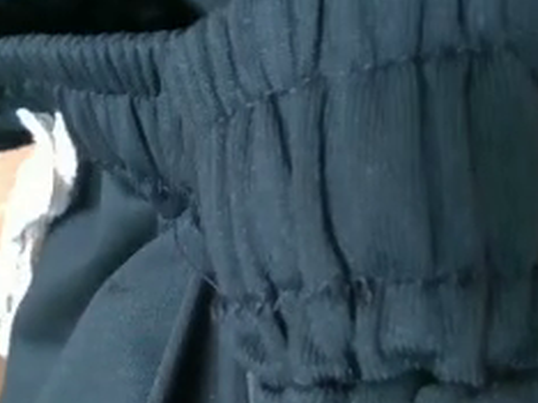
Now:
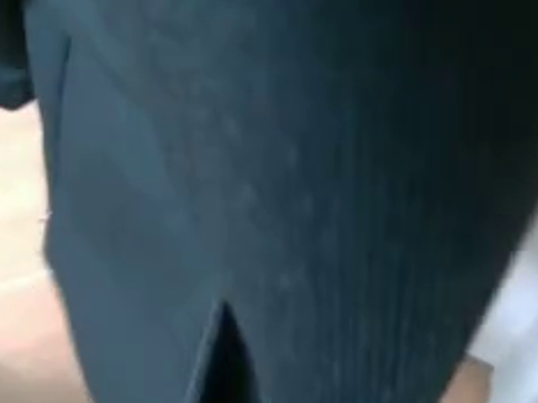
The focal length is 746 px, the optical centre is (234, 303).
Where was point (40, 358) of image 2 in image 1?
out of view
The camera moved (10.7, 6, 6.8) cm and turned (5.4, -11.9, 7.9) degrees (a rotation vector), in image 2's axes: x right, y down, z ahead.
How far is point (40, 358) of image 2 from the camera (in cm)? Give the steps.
In image 1: out of view, so can't triangulate
Depth ≈ 107.5 cm
